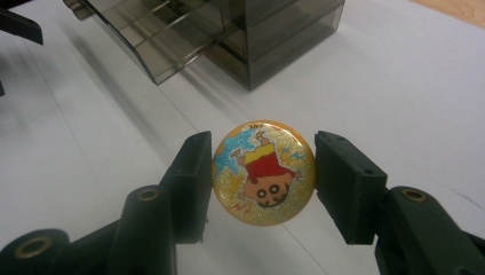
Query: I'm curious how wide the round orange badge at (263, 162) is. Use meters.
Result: I'd estimate 0.035 meters.
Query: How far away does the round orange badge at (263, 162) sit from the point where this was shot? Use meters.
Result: About 0.085 meters.
